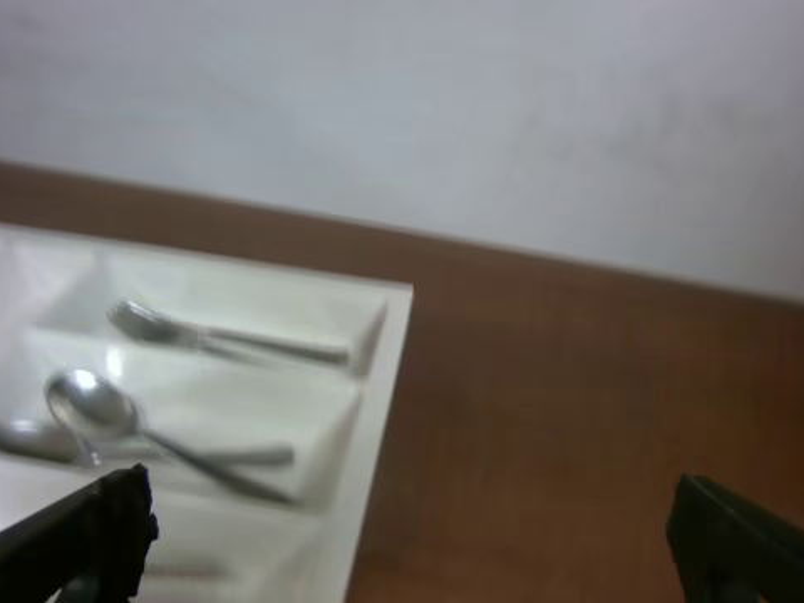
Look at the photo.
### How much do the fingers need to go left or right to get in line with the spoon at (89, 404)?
Left: 22.2 cm.

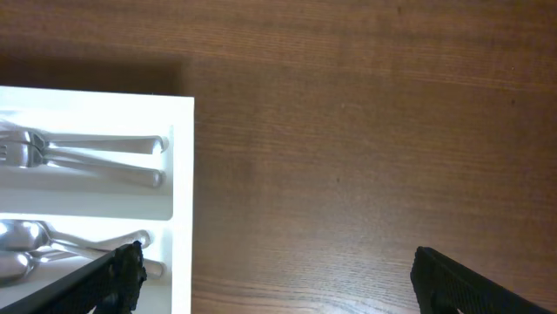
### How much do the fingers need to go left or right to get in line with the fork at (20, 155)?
Left: 27.2 cm.

